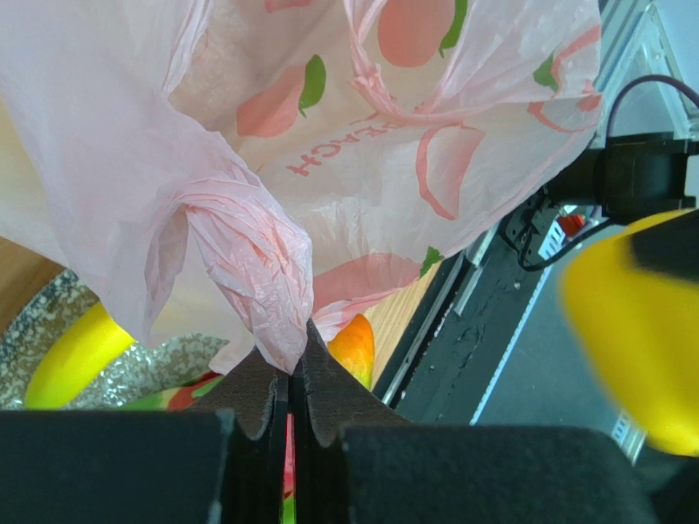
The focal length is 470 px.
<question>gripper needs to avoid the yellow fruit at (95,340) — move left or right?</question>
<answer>Right</answer>
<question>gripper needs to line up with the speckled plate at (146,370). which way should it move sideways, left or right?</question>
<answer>Left</answer>
